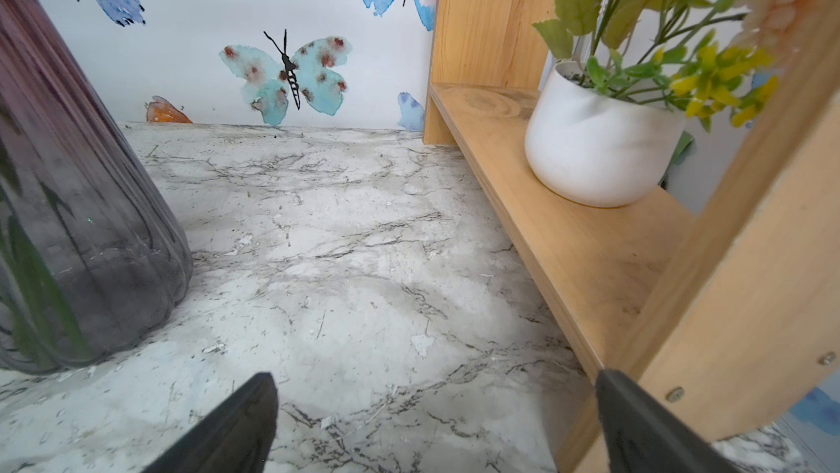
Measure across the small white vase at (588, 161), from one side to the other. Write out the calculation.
Physical span ≈ 6.7 cm
Edges: (570, 200), (618, 100)
Span in the image = sqrt((618 - 570)^2 + (200 - 100)^2) = 111 px
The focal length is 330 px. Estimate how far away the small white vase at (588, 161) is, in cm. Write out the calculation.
Depth = focal length * physical span / span in the image = 330 * 6.7 / 111 = 19.9 cm
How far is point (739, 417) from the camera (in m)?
0.177
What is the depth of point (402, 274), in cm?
26.2
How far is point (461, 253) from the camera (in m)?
0.291
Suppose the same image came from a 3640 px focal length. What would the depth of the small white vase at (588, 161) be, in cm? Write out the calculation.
Depth = focal length * physical span / span in the image = 3640 * 6.7 / 111 = 219.7 cm
